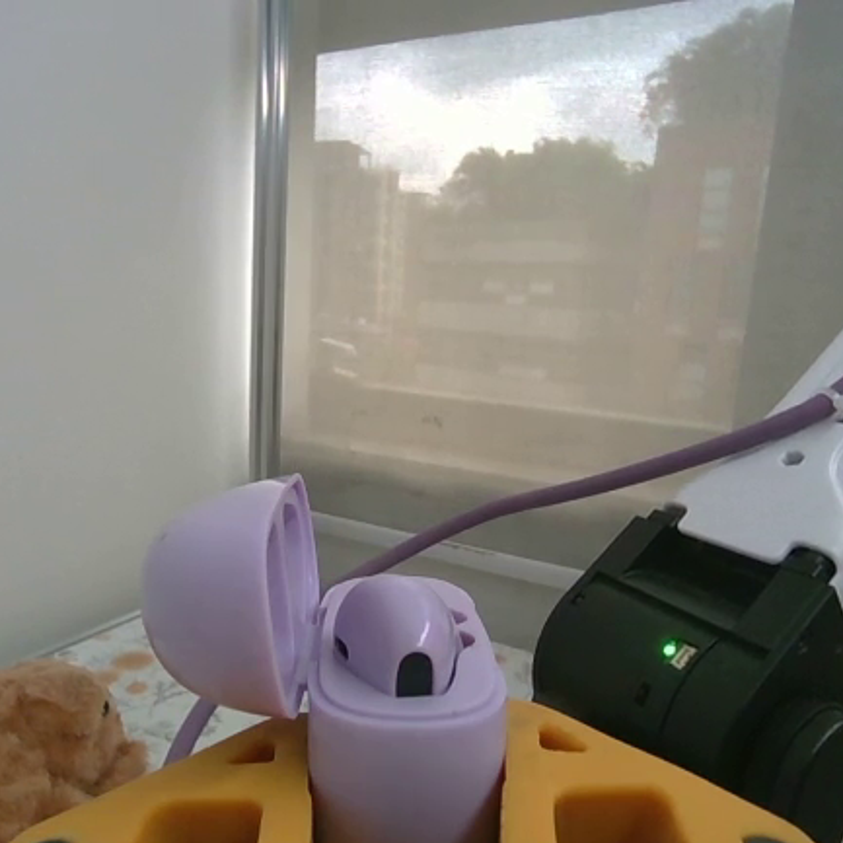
If the seated earbud at (394, 637) drifted to the right in the image and the brown teddy bear didn't move, would the two get closer horizontally?
no
After mirroring the image left-to-right, would the seated earbud at (394, 637) sit to the left or right of the lid?
left
A robot must accept the correct claim about distance to the camera. Which does it accept: the brown teddy bear is nearer or the lid is nearer?
the lid is nearer
Imagine showing someone this image flipped left-to-right; which object would they see farther right, the lid or the brown teddy bear?
the brown teddy bear
